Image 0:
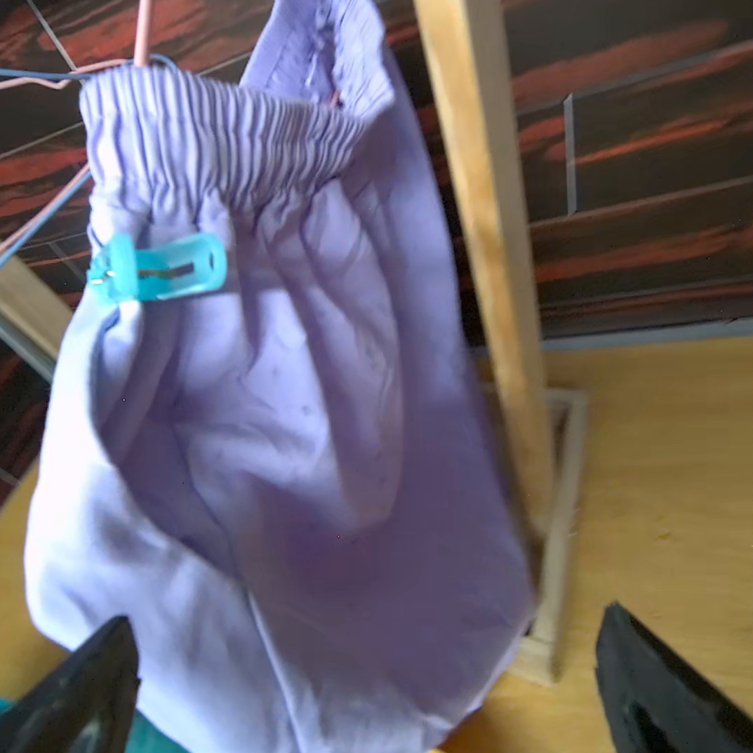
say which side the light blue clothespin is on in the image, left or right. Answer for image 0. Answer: left
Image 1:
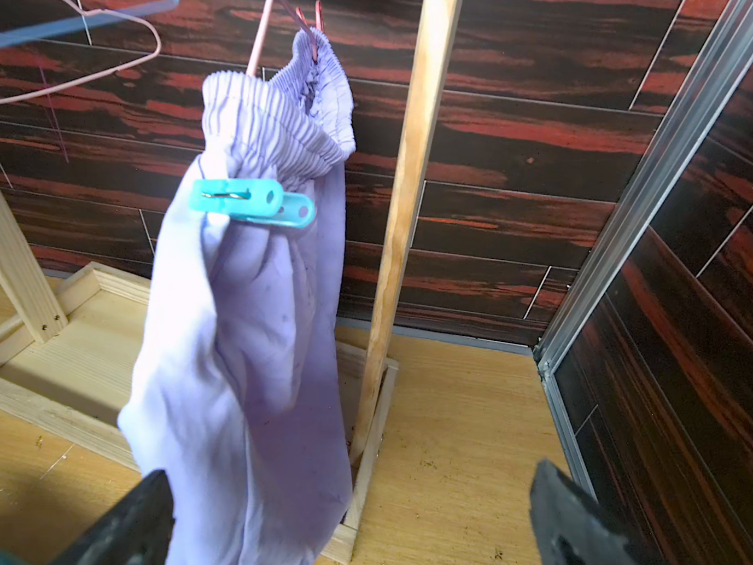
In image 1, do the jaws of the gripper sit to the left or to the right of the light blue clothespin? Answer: right
